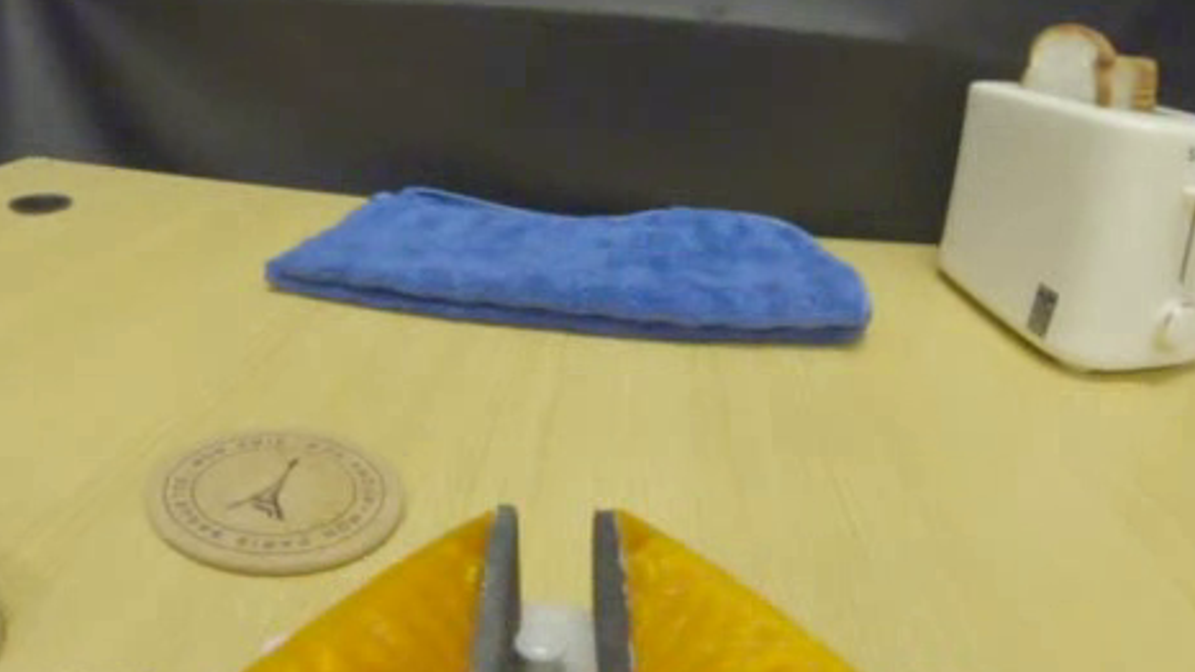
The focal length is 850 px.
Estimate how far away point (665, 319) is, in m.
0.481
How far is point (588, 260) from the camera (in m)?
0.544
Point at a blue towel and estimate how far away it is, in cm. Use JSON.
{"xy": [685, 273], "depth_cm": 51.8}
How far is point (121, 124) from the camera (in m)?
0.810
